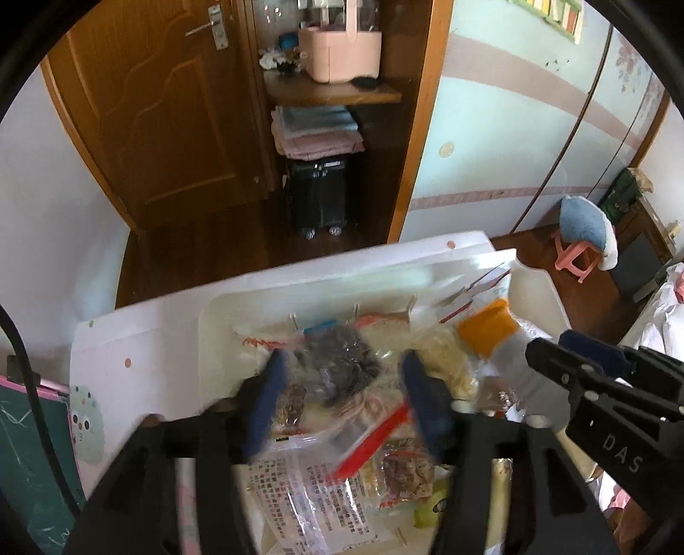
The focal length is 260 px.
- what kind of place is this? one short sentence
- It looks like a room in a home, with a dark wood floor and wardrobe-style panels.
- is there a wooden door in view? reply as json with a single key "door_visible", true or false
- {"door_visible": true}
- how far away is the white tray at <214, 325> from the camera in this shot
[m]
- From the viewpoint of this photo, the white tray at <214, 325> is 0.192 metres away.
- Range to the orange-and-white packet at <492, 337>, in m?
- The picture puts the orange-and-white packet at <492, 337> at a depth of 0.168 metres.
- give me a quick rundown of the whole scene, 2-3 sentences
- A black gripper is over a pale bin full of packaged items, many in clear plastic, on a white surface with small dots. Behind it are a wooden door, open shelves holding a pink case and folded cloth, and pale panels with decorative bands. A small pink stool with a blue and white cover sits off to the right.
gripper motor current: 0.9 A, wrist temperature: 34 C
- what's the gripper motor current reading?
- 0.9 A
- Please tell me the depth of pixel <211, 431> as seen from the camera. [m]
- The estimated depth of pixel <211, 431> from the camera is 0.062 metres.
